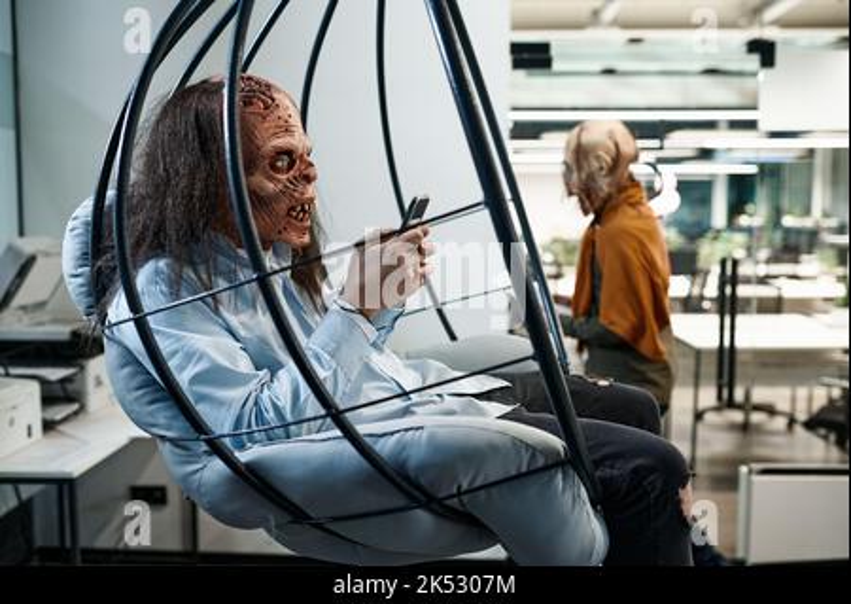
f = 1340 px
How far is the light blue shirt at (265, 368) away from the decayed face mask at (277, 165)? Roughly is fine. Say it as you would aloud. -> one foot
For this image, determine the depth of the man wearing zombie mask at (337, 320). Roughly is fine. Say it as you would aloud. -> six feet
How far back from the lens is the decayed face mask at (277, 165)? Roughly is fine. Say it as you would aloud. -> seven feet
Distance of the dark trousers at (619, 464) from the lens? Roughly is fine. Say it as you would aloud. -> seven feet
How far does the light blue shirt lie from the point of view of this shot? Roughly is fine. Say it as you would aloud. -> seven feet
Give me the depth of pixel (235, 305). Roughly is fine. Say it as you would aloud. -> seven feet
